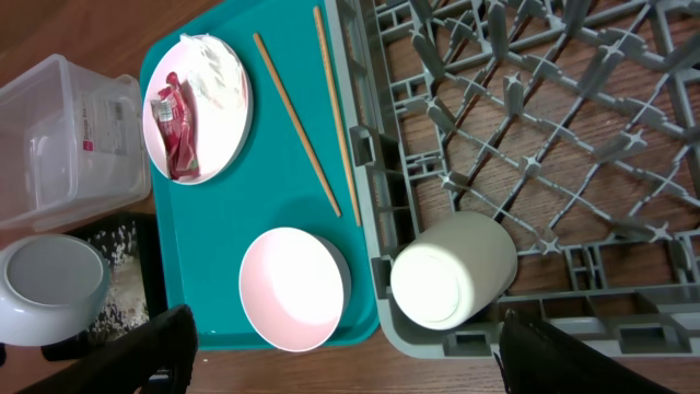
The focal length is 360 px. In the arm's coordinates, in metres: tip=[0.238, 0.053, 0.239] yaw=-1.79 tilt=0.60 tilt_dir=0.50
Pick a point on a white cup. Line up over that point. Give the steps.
White cup: at (455, 267)
Going straight down, the gripper lands at: (437, 255)
Gap right in the picture ≈ 0.011 m
Gap up in the picture ≈ -0.007 m
Picture right, in the arm's axes = (cos(yaw), sin(yaw)) = (cos(-1.79), sin(-1.79)) = (-0.217, -0.976)
Picture up, in the arm's axes = (-sin(yaw), cos(yaw)) = (0.976, -0.217)
Move = gap right · picture right + gap up · picture up = 0.011 · (-0.217, -0.976) + (-0.007) · (0.976, -0.217) = (-0.009, -0.009) m
New position = tip + move = (0.238, 0.053) + (-0.009, -0.009) = (0.229, 0.044) m
Length of the move = √((-0.009)² + (-0.009)²) = 0.013 m
Lined up to begin with (within 0.02 m)? 0.013 < 0.02, so yes
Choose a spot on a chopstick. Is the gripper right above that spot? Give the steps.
Chopstick: at (256, 36)
Going straight down, the gripper lands at: (437, 255)
Gap right in the picture ≈ -0.234 m
Gap up in the picture ≈ 0.226 m
Picture right, in the arm's axes = (cos(yaw), sin(yaw)) = (cos(-1.79), sin(-1.79)) = (-0.217, -0.976)
Picture up, in the arm's axes = (-sin(yaw), cos(yaw)) = (0.976, -0.217)
Move = gap right · picture right + gap up · picture up = -0.234 · (-0.217, -0.976) + 0.226 · (0.976, -0.217) = (0.271, 0.179) m
New position = tip + move = (0.238, 0.053) + (0.271, 0.179) = (0.509, 0.232) m
Length of the move = √(0.271² + 0.179²) = 0.325 m
Lined up (within 0.02 m)? 0.325 ≥ 0.02, so no
